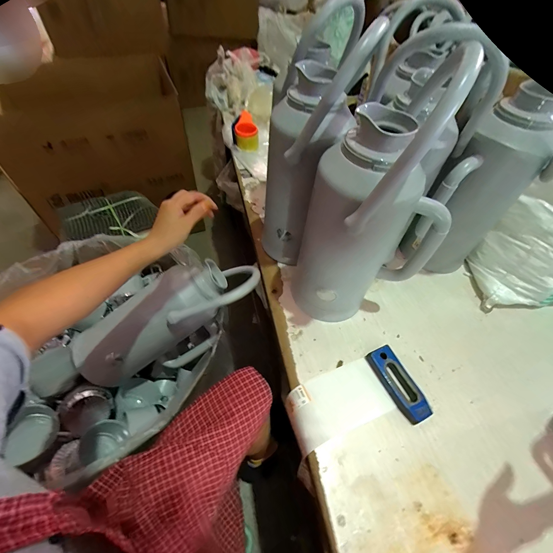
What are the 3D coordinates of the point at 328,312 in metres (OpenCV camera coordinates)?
(0.114, 0.079, 0.605)

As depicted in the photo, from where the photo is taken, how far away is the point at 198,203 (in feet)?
1.577

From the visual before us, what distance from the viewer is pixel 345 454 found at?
46.6 cm

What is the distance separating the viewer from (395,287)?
0.694 metres

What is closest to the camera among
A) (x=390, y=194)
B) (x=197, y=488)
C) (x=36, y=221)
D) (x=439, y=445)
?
(x=390, y=194)

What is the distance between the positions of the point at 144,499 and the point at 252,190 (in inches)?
32.71

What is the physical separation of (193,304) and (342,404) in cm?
36.7

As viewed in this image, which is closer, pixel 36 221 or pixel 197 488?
pixel 197 488

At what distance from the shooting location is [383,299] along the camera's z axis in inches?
26.45

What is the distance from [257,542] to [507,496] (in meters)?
0.810

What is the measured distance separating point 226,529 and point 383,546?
1.031 ft

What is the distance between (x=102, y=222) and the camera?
1.107 metres

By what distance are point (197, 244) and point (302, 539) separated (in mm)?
1661

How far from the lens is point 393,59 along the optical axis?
423mm

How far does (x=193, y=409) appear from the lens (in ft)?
1.554

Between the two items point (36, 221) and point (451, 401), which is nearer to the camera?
point (451, 401)

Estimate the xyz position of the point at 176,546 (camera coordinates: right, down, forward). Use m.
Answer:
(-0.149, 0.403, 0.411)

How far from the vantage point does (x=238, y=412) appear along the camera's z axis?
455 mm

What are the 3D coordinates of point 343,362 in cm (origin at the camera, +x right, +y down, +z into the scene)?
(13.9, 17.6, 56.5)

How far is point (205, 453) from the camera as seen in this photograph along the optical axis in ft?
1.418

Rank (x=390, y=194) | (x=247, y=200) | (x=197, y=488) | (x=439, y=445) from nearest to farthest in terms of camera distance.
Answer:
1. (x=390, y=194)
2. (x=197, y=488)
3. (x=439, y=445)
4. (x=247, y=200)

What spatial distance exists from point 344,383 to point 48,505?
1.453ft

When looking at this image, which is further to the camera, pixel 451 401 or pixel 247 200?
pixel 247 200
